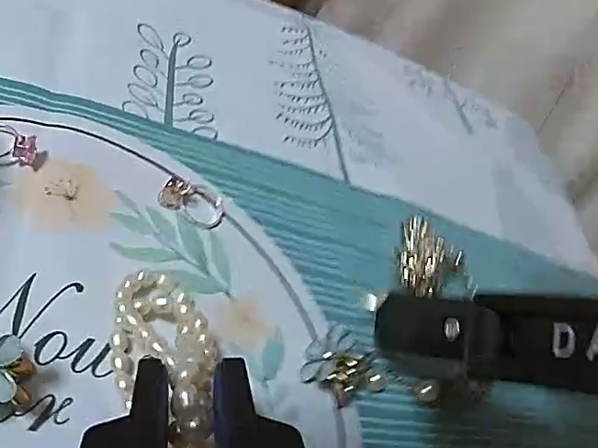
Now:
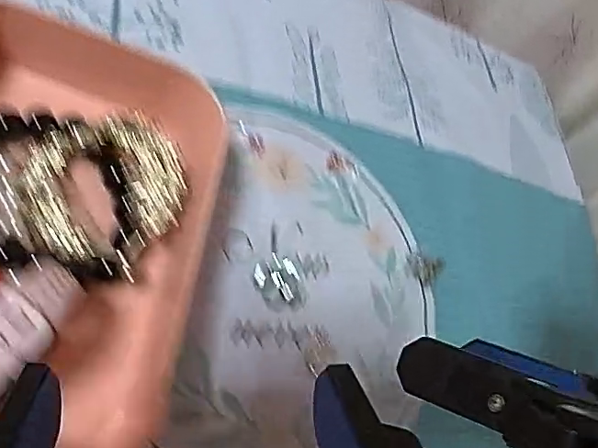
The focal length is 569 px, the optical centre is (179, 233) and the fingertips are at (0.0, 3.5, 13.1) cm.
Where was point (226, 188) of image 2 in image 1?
out of view
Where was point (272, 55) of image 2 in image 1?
[103, 52]
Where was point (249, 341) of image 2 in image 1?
out of view
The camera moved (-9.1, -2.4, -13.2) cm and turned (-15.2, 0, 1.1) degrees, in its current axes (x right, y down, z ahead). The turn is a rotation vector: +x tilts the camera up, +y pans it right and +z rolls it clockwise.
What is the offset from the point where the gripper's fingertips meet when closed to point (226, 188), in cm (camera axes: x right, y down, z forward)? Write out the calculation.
Same point in image 1: out of view, so can't triangulate
Estimated depth ~ 28.5 cm
Right of the camera = (x - centre x) * depth / focal length = (226 - 179) * 28.5 / 569 = 2.4 cm
Down from the camera = (y - centre y) * depth / focal length = (188 - 233) * 28.5 / 569 = -2.3 cm
Offset = (right, down, depth) - fingertips = (2.4, -2.3, 28.5) - (0.0, 3.5, 13.1) = (2.4, -5.8, 15.4) cm
Between the fingers? no
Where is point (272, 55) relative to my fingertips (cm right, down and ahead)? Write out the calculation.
Same point in image 1: (103, 52)
Lens distortion: small
Corrected for the turn = (103, 52) rotated by (15.2, 0, -1.1) degrees = (87, -133)
Shift in y = -133 - 55 = -188 px
Pixels from centre = -133 - 233 = -366 px
Depth = (focal length * move down - pixels from centre * move ahead) / shift = (569 * (-2.4) - (-366) * (-13.2)) / (-188) = (-1365.6 - 4831.2) / (-188) = -6196.8 / (-188) = 33.0 cm
Right of the camera ~ 5.6 cm
Down from the camera ~ -10.8 cm
Offset = (right, down, depth) - fingertips = (5.6, -10.8, 33.0) - (0.0, 3.5, 13.1) = (5.6, -14.3, 19.9) cm
Between the fingers? no
